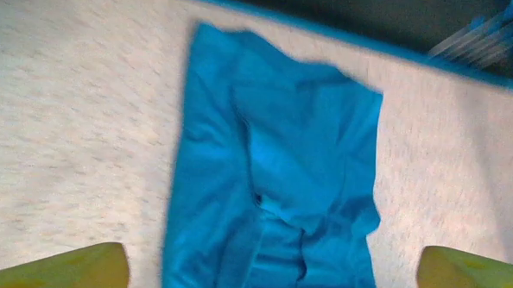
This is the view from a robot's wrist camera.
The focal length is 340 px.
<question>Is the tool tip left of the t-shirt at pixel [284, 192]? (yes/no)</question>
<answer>Yes</answer>
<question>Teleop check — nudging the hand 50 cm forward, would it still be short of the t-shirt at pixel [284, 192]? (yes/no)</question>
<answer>No</answer>
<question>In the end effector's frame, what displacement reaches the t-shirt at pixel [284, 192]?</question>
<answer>Right 1.4 cm, down 14.6 cm, forward 23.5 cm</answer>
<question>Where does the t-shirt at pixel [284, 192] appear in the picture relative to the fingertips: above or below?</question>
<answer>Above</answer>
